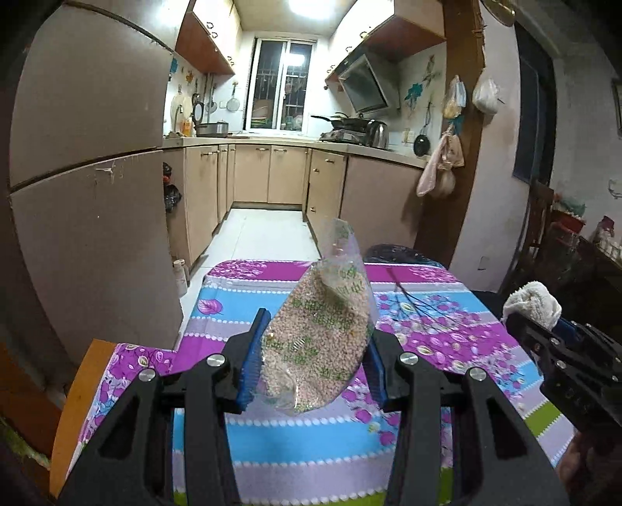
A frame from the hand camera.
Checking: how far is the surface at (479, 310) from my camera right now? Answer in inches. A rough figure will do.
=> 16 in
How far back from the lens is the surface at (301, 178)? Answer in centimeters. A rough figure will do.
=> 258 cm
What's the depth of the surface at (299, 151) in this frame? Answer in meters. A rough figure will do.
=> 2.44 m
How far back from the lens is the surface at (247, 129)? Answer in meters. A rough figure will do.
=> 2.64 m
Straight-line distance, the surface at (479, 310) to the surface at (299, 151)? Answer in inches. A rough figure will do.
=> 96 in
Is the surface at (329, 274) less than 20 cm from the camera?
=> yes
